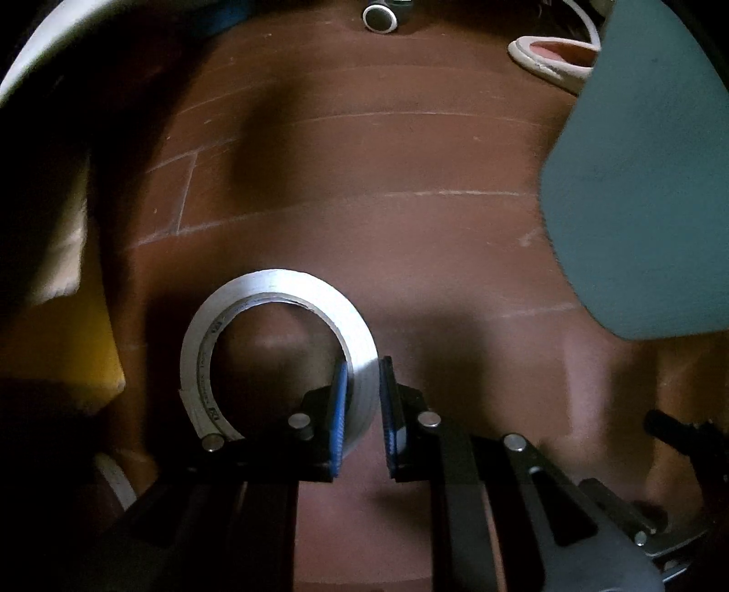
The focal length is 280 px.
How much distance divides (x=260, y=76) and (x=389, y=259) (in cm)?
26.7

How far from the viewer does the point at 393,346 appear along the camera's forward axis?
0.158 m

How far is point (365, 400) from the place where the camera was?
0.124 metres

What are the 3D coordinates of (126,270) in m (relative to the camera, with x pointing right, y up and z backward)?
(-0.203, 0.022, -0.176)

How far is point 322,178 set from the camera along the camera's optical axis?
7.36 inches

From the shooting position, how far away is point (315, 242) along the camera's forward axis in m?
0.175

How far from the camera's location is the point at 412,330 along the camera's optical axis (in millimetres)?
160

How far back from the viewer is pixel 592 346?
15.2cm

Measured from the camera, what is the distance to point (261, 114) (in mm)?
210

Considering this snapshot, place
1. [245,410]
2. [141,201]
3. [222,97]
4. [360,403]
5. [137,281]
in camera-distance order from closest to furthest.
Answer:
[360,403], [245,410], [137,281], [141,201], [222,97]

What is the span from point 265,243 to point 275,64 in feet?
0.807

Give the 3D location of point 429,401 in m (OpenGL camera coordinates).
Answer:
(0.038, -0.061, -0.150)

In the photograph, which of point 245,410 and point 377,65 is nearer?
point 245,410

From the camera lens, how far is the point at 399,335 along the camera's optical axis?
159 mm

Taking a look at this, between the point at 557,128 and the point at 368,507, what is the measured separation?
1.221 ft

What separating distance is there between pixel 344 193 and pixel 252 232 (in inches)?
2.68

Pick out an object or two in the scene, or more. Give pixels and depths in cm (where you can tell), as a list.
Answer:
- floor [364, 181]: 18.5 cm
- tape roll [273, 291]: 13.3 cm
- pink slipper [551, 54]
- teal bin [638, 181]

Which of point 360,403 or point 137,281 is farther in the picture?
point 137,281
